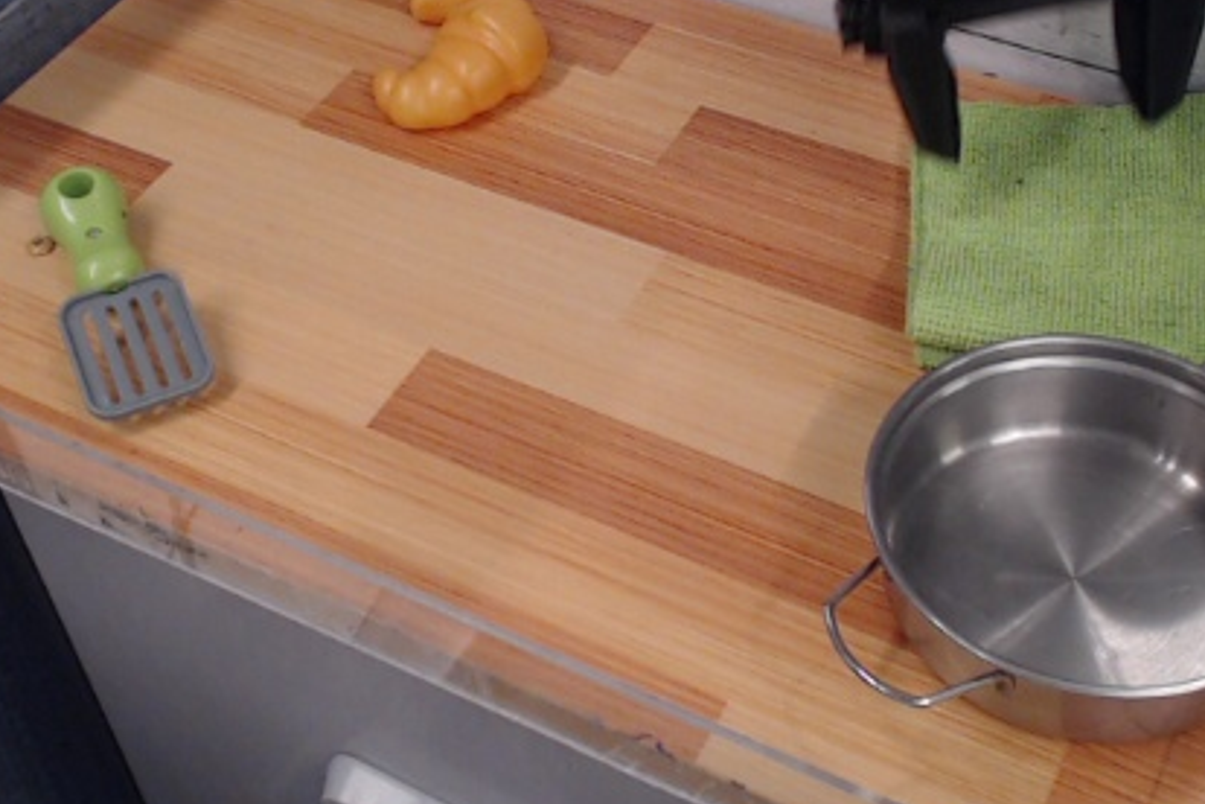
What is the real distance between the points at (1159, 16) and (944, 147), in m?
0.06
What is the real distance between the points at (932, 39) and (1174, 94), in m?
0.07
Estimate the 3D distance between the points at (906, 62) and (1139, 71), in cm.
6.8
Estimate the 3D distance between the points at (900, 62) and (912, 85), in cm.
0.8
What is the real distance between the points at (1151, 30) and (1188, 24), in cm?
0.9
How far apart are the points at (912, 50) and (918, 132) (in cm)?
2.8
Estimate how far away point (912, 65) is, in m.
0.45
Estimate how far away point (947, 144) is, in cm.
46.5
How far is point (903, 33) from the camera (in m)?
0.44
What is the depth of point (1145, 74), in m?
0.46
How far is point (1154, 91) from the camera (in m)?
0.46
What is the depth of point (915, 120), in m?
0.46
